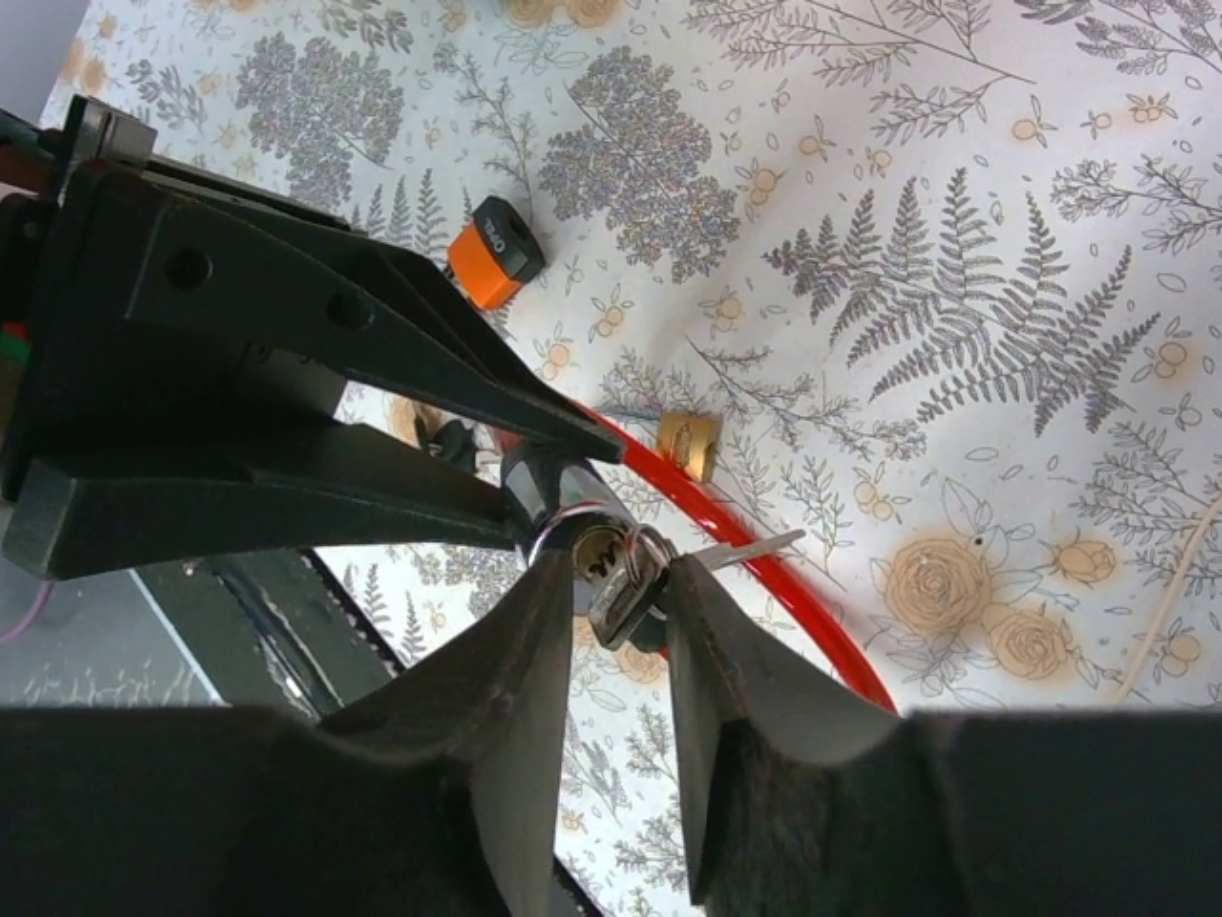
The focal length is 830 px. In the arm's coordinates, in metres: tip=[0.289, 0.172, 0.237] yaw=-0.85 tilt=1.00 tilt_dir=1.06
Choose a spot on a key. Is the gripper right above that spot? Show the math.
Key: pixel (629, 575)
Going straight down, the gripper lands at: (651, 564)
Error right in the picture ≈ -0.005 m
Error up in the picture ≈ -0.002 m
Picture right, in the arm's axes = (cos(yaw), sin(yaw)) = (cos(-0.85), sin(-0.85)) = (0.660, -0.751)
Picture up, in the arm's axes = (-sin(yaw), cos(yaw)) = (0.751, 0.660)
Move = error right × picture right + error up × picture up = -0.005 × (0.660, -0.751) + (-0.002) × (0.751, 0.660) = (-0.005, 0.002) m
New position = tip + move = (0.289, 0.172) + (-0.005, 0.002) = (0.284, 0.174) m
Distance to move = √((-0.005)² + 0.002²) = 0.005 m
Lined up (within 0.02 m)? 0.005 < 0.02, so yes
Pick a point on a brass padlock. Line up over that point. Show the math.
Brass padlock: pixel (688, 440)
Going straight down, the gripper lands at: (651, 564)
Error right in the picture ≈ -0.081 m, ignoring height (the point only appears right of the landing spot because of the viewpoint)
Error up in the picture ≈ 0.042 m
Picture right, in the arm's axes = (cos(yaw), sin(yaw)) = (cos(-0.85), sin(-0.85)) = (0.660, -0.751)
Picture up, in the arm's axes = (-sin(yaw), cos(yaw)) = (0.751, 0.660)
Move = error right × picture right + error up × picture up = -0.081 × (0.660, -0.751) + 0.042 × (0.751, 0.660) = (-0.022, 0.089) m
New position = tip + move = (0.289, 0.172) + (-0.022, 0.089) = (0.267, 0.261) m
Distance to move = √((-0.022)² + 0.089²) = 0.092 m
Lined up before the move (within 0.02 m)? 0.092 ≥ 0.02, so no
